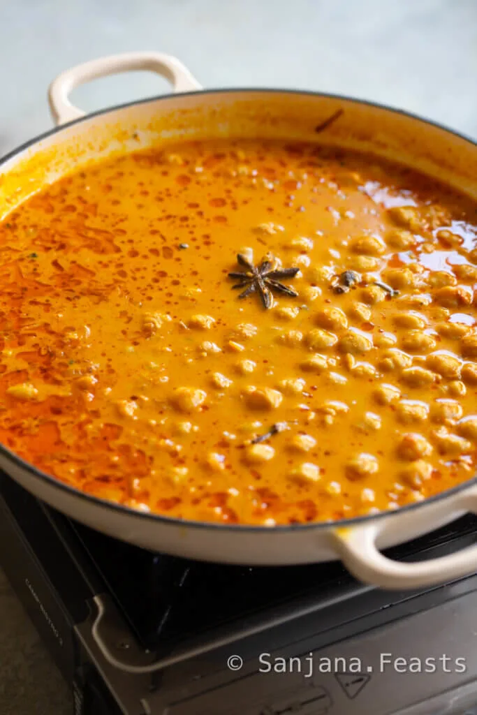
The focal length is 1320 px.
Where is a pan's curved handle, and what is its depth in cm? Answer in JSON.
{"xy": [114, 68], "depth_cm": 84.0}
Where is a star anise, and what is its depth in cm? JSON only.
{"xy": [262, 278], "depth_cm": 74.8}
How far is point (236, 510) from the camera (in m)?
0.642
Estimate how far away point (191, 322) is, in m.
0.724
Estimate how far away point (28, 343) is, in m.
0.721
